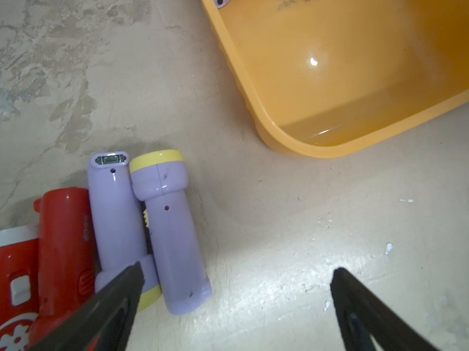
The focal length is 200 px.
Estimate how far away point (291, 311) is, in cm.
18.3
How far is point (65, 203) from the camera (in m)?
0.164
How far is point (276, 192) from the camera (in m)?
0.201
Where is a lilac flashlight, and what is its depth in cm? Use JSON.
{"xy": [160, 179], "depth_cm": 15.7}
